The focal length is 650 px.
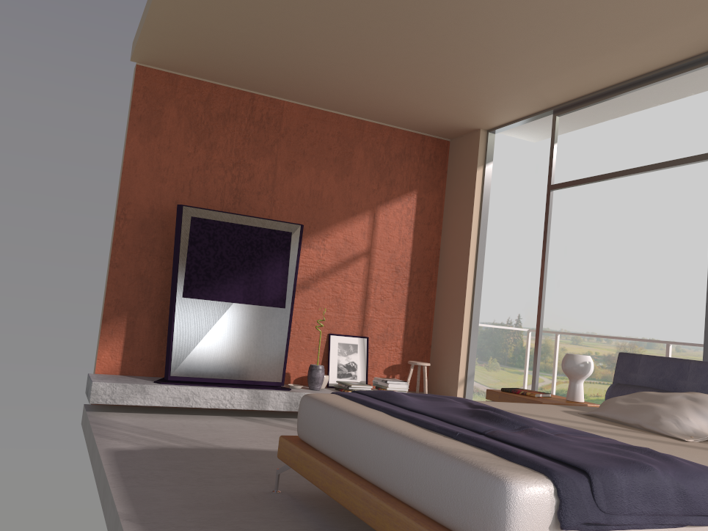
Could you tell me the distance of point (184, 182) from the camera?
6.19 metres

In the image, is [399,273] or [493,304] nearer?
[399,273]

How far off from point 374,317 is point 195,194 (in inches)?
89.9

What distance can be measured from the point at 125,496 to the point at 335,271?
12.8 feet

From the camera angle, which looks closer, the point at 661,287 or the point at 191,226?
the point at 191,226

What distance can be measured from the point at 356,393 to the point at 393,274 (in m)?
3.54

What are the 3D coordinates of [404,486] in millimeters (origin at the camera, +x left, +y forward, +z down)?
(-191, 2462, 836)

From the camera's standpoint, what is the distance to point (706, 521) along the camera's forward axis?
2.27 metres

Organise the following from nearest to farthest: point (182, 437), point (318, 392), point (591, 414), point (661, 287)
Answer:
point (591, 414), point (182, 437), point (318, 392), point (661, 287)

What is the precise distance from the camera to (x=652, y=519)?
217 centimetres

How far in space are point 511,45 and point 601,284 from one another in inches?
756

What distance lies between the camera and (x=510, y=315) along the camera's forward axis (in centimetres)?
2314

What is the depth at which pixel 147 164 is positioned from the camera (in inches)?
238

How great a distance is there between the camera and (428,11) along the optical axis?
451 cm

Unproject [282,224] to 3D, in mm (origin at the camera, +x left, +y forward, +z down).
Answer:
(679, 6193, -388)

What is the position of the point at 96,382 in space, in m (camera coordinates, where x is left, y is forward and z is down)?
(2.09, 5.27, 0.95)

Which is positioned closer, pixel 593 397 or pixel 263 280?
pixel 263 280

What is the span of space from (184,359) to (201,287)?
64 cm

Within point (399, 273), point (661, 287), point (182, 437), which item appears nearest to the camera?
point (182, 437)

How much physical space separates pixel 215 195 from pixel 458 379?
10.2ft

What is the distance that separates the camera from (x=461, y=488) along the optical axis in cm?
215

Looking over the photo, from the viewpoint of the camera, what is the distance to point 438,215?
7404 mm

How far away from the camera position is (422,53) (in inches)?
205
